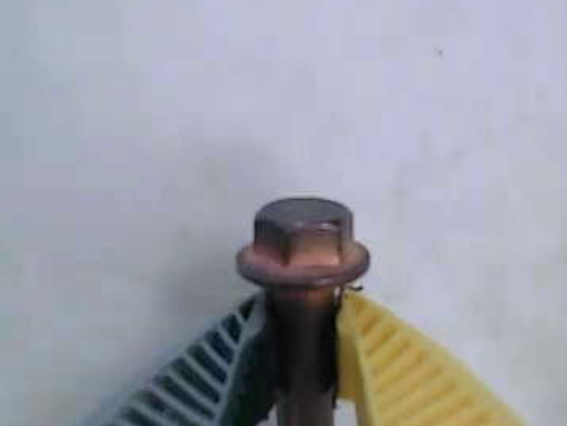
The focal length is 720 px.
The actual distance between the spot at (137, 16) and the spot at (413, 81) is close to six centimetres.
The bolt @ (304, 261) and the spot at (305, 94) sit about five centimetres from each other.
Given the spot at (559, 10) and the bolt @ (304, 261), the farther one from the lens is the spot at (559, 10).
The spot at (305, 94) has a depth from the camera of fifteen centimetres.
From where the picture was taken, the spot at (539, 194) is about fourteen centimetres away.
